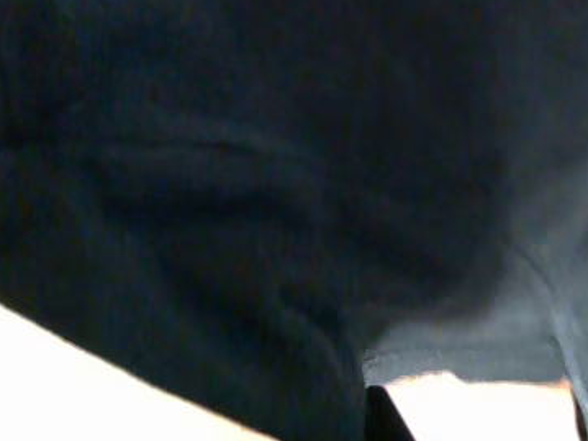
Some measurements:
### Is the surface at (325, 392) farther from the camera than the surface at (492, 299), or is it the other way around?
I'd go with the surface at (492, 299).

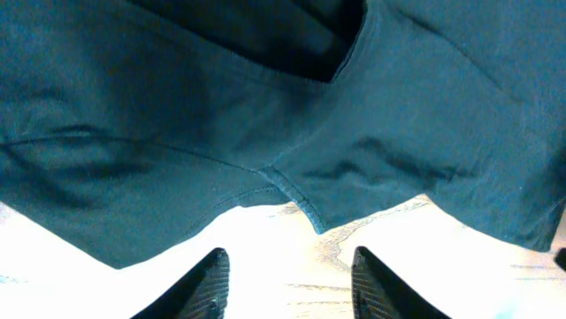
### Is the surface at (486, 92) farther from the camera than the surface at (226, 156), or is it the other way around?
I'd go with the surface at (486, 92).

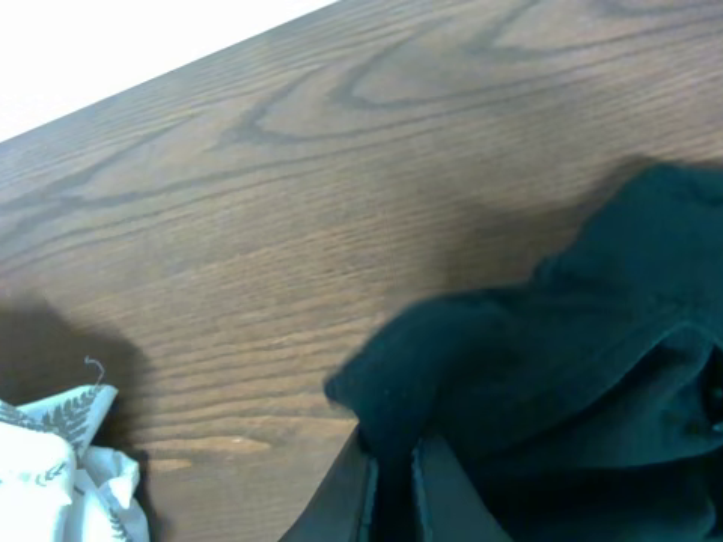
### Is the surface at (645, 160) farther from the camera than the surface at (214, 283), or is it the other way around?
I'd go with the surface at (214, 283).

